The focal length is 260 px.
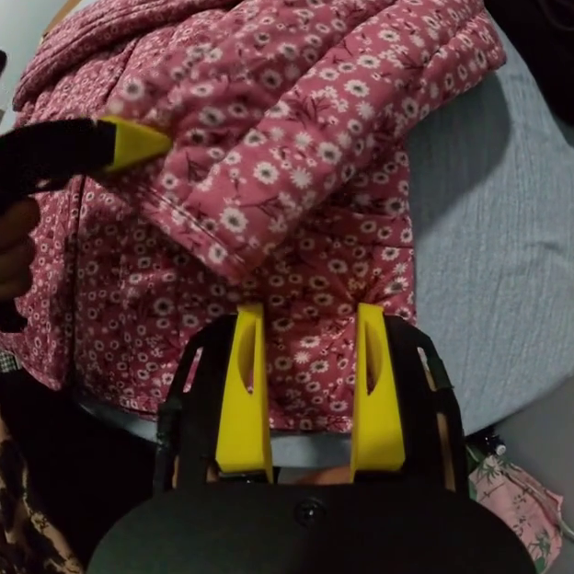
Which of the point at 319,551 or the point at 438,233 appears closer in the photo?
the point at 319,551

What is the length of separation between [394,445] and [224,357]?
63 mm

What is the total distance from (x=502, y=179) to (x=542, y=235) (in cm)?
5.6

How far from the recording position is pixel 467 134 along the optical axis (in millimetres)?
148

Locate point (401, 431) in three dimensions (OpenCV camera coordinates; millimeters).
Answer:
(32, 40, 59)

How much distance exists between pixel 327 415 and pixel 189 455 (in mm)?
109

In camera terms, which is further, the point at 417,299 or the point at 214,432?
the point at 417,299

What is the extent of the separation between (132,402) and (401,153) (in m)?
0.254

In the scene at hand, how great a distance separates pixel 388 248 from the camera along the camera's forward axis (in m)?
0.129

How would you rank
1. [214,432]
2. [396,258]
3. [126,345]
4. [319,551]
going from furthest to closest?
[126,345], [396,258], [214,432], [319,551]

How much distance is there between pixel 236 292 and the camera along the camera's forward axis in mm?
150

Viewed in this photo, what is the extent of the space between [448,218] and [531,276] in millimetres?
85

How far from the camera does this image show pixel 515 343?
0.143 meters

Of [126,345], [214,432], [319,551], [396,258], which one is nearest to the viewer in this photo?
[319,551]

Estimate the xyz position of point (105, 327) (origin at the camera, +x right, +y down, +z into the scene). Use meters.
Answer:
(-0.138, 0.026, 0.168)

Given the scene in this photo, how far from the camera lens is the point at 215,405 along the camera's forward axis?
0.072m

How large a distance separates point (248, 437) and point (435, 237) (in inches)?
6.38

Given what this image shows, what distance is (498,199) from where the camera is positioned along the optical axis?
14.5 cm

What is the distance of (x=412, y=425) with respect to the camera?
61 mm

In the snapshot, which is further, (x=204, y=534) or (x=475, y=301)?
(x=475, y=301)

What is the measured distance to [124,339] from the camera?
0.169 m

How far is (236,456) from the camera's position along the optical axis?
5.8cm

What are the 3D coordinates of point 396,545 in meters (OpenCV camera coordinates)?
(0.020, 0.050, 0.030)
